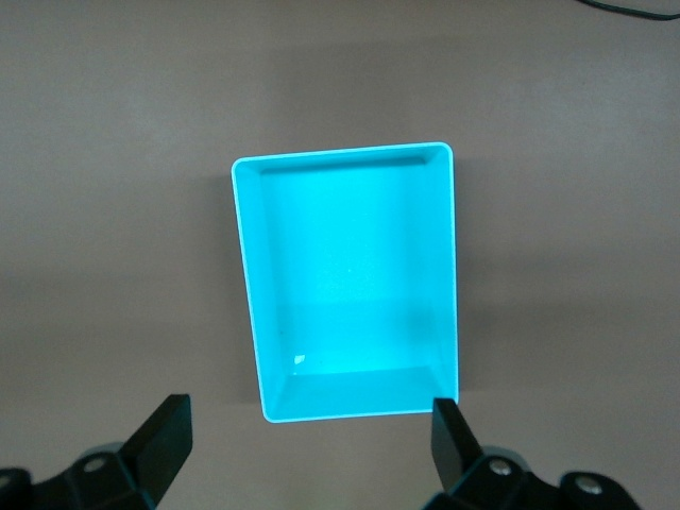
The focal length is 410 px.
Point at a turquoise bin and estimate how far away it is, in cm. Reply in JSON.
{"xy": [347, 233], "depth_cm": 55.1}
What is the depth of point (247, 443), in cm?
62.2
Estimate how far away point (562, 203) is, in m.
0.544
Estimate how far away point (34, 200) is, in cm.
55.5
